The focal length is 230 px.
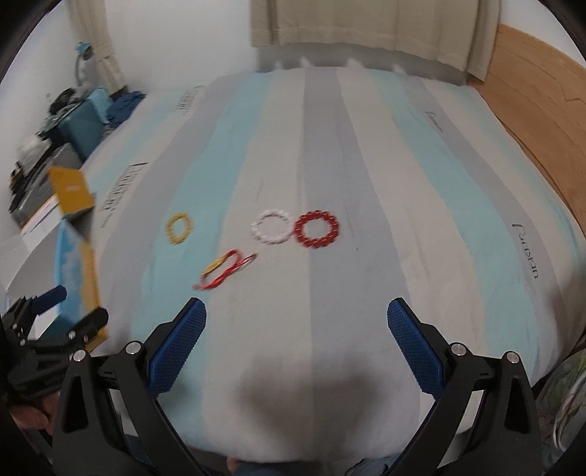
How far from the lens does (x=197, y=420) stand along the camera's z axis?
0.210 meters

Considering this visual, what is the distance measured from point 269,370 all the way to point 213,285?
14.7 centimetres

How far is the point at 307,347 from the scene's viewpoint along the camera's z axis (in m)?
0.268

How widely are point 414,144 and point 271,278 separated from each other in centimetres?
53.2

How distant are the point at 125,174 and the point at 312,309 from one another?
669 millimetres

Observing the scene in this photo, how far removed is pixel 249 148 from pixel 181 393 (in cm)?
53.9

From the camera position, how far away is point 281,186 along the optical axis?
1.436 feet

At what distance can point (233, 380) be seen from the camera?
242mm

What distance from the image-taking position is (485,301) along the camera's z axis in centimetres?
27.5

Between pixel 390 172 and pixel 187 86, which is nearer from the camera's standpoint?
pixel 390 172

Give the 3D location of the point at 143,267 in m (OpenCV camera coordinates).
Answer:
(-0.282, 0.051, 0.336)

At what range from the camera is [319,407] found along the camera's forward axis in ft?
0.733

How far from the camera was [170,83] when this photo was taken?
88.3 cm

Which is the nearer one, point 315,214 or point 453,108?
point 315,214

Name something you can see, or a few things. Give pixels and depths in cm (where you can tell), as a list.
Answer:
- striped bed cover [322,154]: 49.8 cm
- curtain [366,26]

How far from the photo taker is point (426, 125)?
61.5 cm

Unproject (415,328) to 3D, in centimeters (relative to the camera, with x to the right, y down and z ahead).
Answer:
(5.1, 3.9, 8.3)
